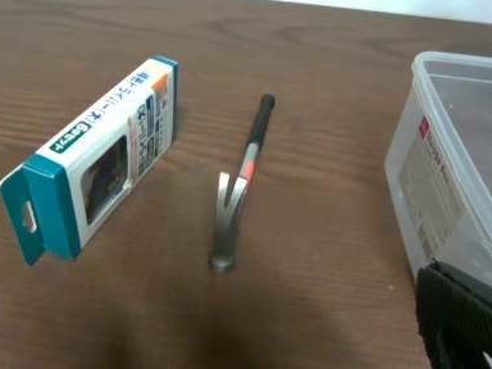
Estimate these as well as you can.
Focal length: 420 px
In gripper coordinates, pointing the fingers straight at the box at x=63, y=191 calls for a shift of 7.9 cm to the left and 5.2 cm down.
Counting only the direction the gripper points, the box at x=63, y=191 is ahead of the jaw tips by 11.8 cm.
